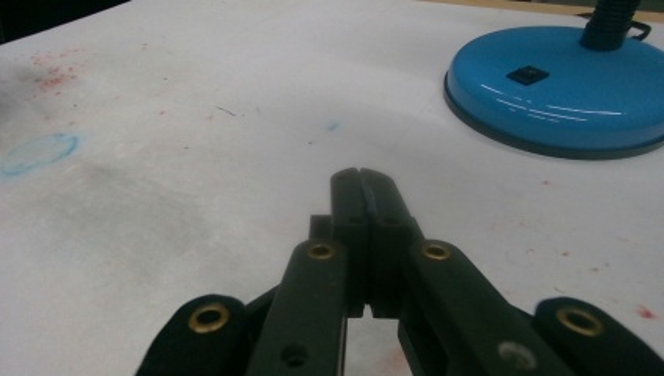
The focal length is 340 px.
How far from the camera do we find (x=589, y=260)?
0.15 metres

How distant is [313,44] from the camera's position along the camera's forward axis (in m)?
0.34

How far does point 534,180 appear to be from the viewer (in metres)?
0.18

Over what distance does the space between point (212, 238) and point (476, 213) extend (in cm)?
13.3

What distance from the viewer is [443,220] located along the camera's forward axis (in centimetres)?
16.8

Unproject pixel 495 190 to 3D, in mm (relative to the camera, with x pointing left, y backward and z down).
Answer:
(-87, -180, 1)

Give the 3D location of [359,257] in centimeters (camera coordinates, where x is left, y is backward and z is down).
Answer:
(-0.7, -8.0, 1.6)

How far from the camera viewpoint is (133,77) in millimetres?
319

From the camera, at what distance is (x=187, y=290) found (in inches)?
5.95

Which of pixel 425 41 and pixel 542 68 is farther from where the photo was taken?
pixel 425 41

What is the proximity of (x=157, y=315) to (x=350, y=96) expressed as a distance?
0.19 meters

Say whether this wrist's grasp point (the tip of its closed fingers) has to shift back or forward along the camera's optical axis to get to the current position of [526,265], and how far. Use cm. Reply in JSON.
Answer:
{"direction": "forward", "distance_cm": 3.4}

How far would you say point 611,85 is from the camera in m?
0.20

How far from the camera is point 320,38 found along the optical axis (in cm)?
35.2

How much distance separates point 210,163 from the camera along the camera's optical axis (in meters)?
0.22

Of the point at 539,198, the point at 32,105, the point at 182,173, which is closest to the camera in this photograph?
the point at 539,198

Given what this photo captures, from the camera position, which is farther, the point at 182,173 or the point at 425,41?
the point at 425,41

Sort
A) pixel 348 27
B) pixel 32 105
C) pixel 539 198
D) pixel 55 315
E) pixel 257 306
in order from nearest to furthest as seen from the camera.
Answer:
pixel 257 306
pixel 55 315
pixel 539 198
pixel 32 105
pixel 348 27

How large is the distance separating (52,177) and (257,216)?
14.8cm

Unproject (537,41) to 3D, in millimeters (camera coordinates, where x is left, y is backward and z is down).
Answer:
(-150, -245, -106)

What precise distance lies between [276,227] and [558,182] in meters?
0.15

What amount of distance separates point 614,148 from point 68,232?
0.987 feet

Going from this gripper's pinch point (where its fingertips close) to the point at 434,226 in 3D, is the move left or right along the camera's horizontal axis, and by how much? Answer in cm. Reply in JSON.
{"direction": "right", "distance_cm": 4.1}

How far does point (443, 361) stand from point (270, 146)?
0.601ft

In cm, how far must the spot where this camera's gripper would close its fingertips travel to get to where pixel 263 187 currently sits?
9.6

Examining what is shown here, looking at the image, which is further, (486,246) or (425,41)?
(425,41)

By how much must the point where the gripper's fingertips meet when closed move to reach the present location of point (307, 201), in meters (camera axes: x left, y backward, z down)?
(0.022, -0.072, 0.001)
